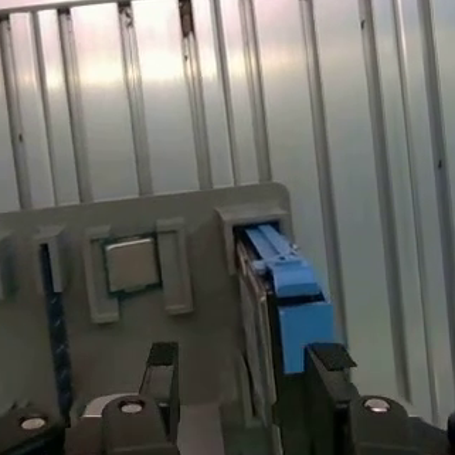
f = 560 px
estimated depth of the disk (inches): 8.4
the small square silver processor chip grip opening (inches): 1.3
